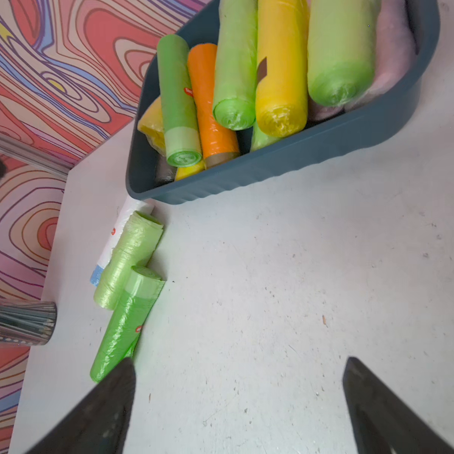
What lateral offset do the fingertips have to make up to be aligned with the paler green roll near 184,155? 67 millimetres to the left, roughly.
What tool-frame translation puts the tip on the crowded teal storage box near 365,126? 95 millimetres to the right, 65 millimetres up and 143 millimetres forward to get there.
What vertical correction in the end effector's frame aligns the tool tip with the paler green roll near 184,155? The up/down offset of the paler green roll near 184,155 from the tool axis, in gripper coordinates, is 24 millimetres up.
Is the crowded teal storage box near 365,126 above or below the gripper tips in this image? The crowded teal storage box near 365,126 appears above the gripper tips in the image.
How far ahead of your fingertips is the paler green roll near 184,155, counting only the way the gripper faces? 241 millimetres forward.
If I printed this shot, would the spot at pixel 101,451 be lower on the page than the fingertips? Yes.
